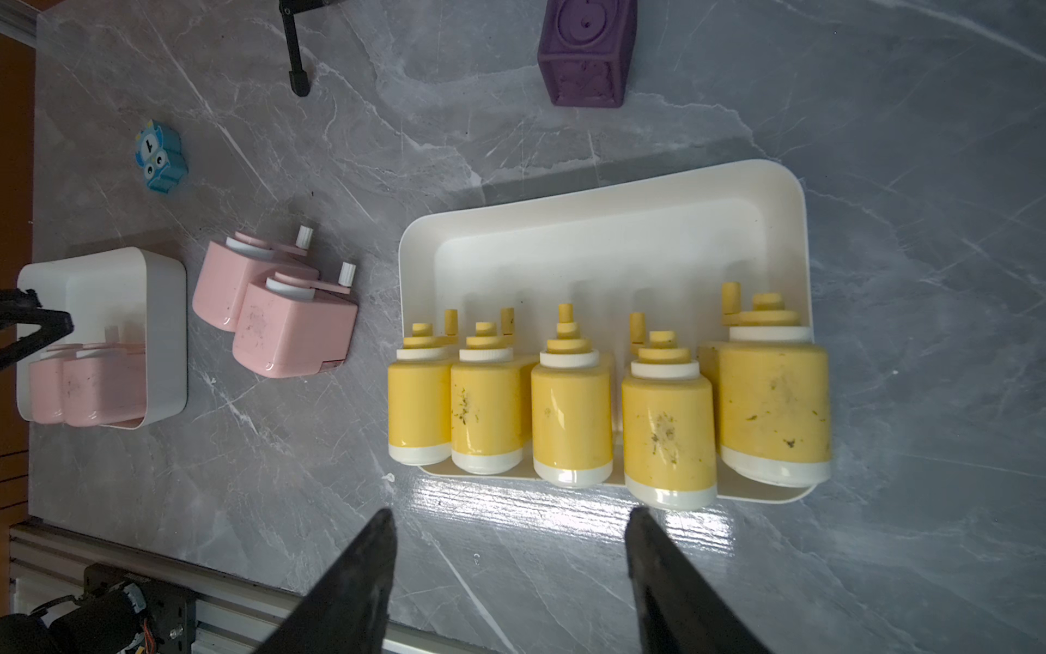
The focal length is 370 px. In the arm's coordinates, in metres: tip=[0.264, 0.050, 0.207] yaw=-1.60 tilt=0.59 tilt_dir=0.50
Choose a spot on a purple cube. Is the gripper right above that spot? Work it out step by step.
Purple cube: at (590, 28)
Where the gripper would land: (578, 427)
Error right in the image: about 0.002 m
Error up in the image: about 0.230 m
Image right, in the arm's axes = (cos(yaw), sin(yaw)) = (cos(-1.60), sin(-1.60)) = (-0.029, -1.000)
Image up, in the arm's axes = (-sin(yaw), cos(yaw)) = (1.000, -0.029)
Move = error right * image right + error up * image up = 0.002 * (-0.029, -1.000) + 0.230 * (1.000, -0.029) = (0.230, -0.009) m
New position = tip + move = (0.264, 0.050) + (0.230, -0.009) = (0.494, 0.041) m
Distance to move = sqrt(0.230^2 + (-0.009)^2) = 0.230 m
Lined up (within 0.02 m)? 0.230 >= 0.02, so no
